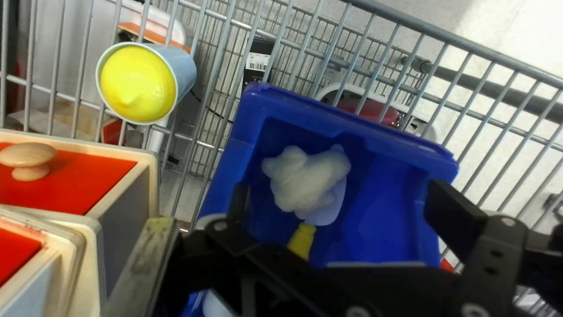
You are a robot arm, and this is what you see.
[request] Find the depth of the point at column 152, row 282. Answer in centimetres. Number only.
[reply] 8.7
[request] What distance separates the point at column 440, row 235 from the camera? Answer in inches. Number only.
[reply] 5.8
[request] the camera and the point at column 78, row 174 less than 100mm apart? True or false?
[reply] False.
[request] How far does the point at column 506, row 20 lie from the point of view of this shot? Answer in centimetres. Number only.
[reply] 90.4
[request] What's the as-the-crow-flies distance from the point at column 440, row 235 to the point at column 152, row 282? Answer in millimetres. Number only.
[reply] 124
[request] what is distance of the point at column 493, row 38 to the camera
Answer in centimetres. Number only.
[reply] 92.3
